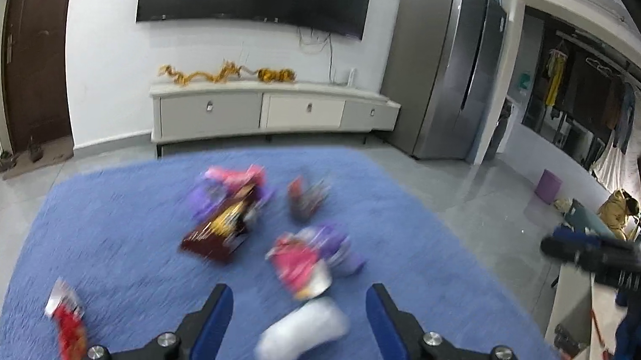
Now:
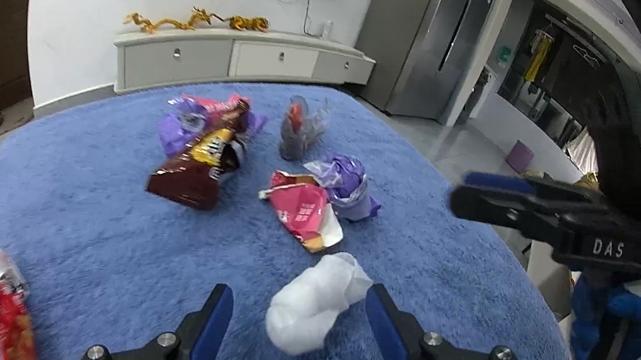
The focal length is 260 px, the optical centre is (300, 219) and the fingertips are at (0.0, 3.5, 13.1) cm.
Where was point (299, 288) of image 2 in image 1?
[282, 327]
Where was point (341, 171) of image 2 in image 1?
[325, 238]
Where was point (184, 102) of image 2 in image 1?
[210, 175]
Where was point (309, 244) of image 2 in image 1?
[299, 294]
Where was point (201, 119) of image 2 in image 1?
[223, 191]
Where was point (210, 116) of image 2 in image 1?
[230, 189]
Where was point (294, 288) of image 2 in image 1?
[278, 327]
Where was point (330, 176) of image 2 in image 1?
[316, 242]
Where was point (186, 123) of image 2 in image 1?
[210, 195]
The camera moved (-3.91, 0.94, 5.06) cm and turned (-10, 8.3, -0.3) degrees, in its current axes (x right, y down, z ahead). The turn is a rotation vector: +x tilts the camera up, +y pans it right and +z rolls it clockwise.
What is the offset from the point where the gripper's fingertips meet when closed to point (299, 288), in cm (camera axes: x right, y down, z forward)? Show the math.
Match in image 1: (282, 327)
Lens distortion: small
Without the rotation = (282, 327) rotated by (10, -8.3, 0.3) degrees = (245, 278)
Parallax in x = 245 - 299 = -54 px
Pixels from centre = 245 - 300 = -55 px
Depth = (focal length * move right - pixels from centre * move ahead) / parallax = (260 * (-3.91) - (-55) * 5.06) / (-54) = (-1016.6 - (-278.3)) / (-54) = -738.3 / (-54) = 13.7 cm
Right of the camera = (x - centre x) * depth / focal length = (299 - 300) * 13.7 / 260 = -0.1 cm
Down from the camera = (y - centre y) * depth / focal length = (288 - 219) * 13.7 / 260 = 3.6 cm
Offset = (right, down, depth) - fingertips = (-0.1, 3.6, 13.7) - (0.0, 3.5, 13.1) = (-0.1, 0.1, 0.6) cm
If I closed now, would that point be between the fingertips? maybe
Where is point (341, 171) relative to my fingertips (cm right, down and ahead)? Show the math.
Match in image 1: (325, 238)
Lens distortion: small
Without the rotation = (325, 238) rotated by (10, -8.3, 0.3) degrees = (287, 192)
Parallax in x = 287 - 341 = -54 px
Pixels from centre = 287 - 300 = -13 px
Depth = (focal length * move right - pixels from centre * move ahead) / parallax = (260 * (-3.91) - (-13) * 5.06) / (-54) = (-1016.6 - (-65.78)) / (-54) = -950.82 / (-54) = 17.6 cm
Right of the camera = (x - centre x) * depth / focal length = (341 - 300) * 17.6 / 260 = 2.8 cm
Down from the camera = (y - centre y) * depth / focal length = (171 - 219) * 17.6 / 260 = -3.2 cm
Offset = (right, down, depth) - fingertips = (2.8, -3.2, 17.6) - (0.0, 3.5, 13.1) = (2.8, -6.7, 4.5) cm
If I closed now, would that point be between the fingertips? no
